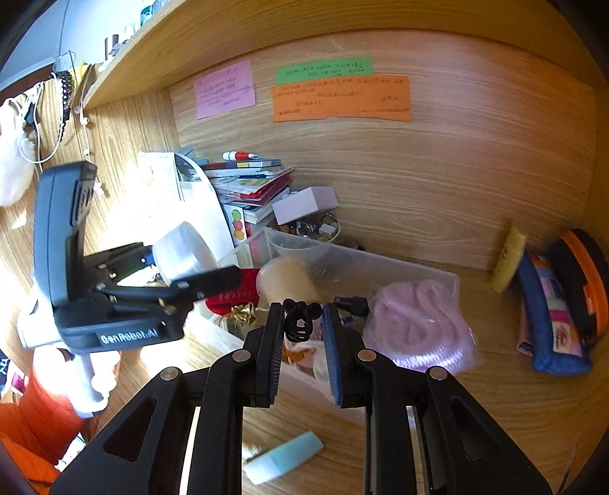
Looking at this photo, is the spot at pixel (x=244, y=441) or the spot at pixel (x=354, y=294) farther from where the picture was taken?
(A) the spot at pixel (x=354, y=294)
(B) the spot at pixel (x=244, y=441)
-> A
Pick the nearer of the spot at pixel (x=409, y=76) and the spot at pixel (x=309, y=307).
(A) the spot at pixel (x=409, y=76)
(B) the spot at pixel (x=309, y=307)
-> B
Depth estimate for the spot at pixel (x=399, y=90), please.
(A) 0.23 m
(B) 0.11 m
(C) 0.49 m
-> A
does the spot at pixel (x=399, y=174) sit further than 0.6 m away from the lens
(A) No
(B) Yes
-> A
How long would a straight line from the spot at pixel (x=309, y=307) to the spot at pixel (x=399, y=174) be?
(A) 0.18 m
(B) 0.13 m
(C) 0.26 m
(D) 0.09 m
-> C
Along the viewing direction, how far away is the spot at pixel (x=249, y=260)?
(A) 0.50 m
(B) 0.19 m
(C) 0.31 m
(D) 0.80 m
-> C
